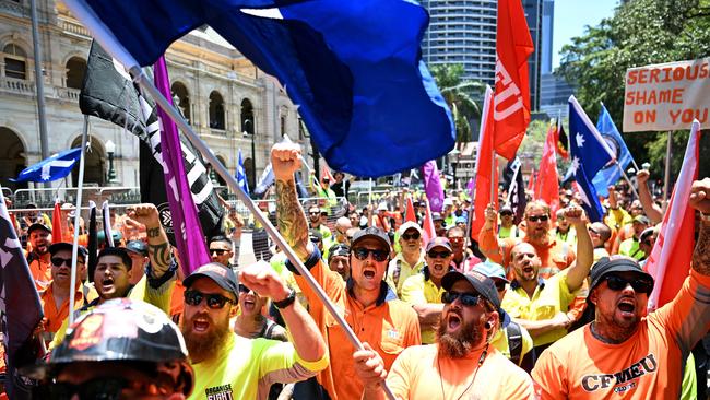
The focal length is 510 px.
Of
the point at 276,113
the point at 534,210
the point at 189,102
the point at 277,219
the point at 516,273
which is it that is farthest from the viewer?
the point at 276,113

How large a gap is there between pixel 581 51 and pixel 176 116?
36.7 m

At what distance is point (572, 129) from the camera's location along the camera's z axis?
756 centimetres

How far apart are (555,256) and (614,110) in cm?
2459

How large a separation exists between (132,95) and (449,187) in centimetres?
2898

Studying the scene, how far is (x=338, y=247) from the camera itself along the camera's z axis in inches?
211

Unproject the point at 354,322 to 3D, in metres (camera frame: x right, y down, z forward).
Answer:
(0.00, 0.81, 3.36)

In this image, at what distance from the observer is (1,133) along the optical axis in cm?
2973

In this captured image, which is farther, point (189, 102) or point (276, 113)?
point (276, 113)

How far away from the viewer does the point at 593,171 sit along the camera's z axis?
24.0ft

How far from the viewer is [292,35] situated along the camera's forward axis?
8.46ft

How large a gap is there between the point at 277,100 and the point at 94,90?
45794mm

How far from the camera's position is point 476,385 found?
2.51 meters

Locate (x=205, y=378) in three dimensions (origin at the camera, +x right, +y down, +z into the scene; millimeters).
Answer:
(-737, 882, 2520)

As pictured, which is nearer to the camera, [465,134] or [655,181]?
[655,181]

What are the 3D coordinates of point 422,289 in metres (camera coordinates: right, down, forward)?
(0.58, 0.77, 4.40)

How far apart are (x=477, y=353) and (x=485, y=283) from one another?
0.38 m

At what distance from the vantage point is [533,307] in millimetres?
3988

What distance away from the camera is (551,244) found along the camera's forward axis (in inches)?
212

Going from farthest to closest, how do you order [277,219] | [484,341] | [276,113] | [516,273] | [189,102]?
[276,113] → [189,102] → [516,273] → [277,219] → [484,341]

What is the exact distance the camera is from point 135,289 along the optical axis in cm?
358

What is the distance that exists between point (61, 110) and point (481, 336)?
31.1 m

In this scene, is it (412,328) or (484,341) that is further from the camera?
(412,328)
